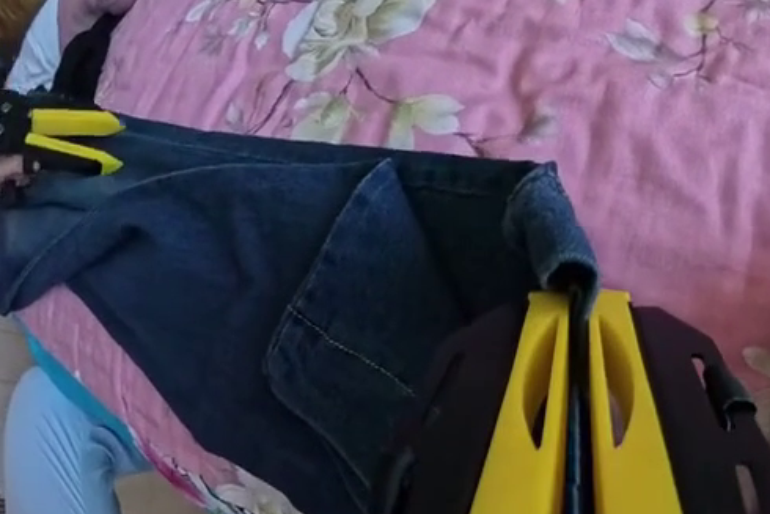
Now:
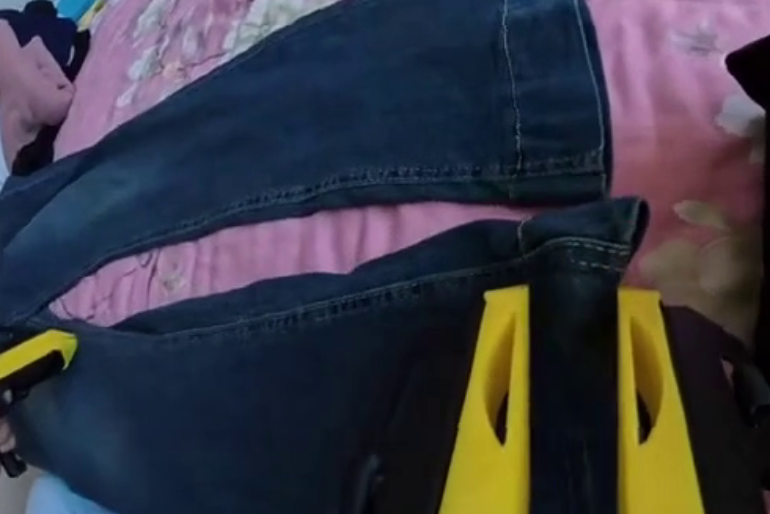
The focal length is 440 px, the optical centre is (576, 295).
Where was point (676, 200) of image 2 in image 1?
[747, 344]
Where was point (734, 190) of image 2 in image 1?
out of view
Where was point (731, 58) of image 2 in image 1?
out of view
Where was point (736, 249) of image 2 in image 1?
out of view
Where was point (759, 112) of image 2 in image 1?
out of view
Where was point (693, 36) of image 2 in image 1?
out of view
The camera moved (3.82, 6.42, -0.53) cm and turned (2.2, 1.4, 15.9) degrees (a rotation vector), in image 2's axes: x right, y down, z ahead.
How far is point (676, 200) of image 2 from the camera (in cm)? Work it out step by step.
Same point in image 1: (747, 344)
Lens distortion: too large to triangulate
Depth ≈ 24.5 cm
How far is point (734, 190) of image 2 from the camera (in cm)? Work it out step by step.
Same point in image 1: out of view, so can't triangulate
Depth ≈ 24.2 cm
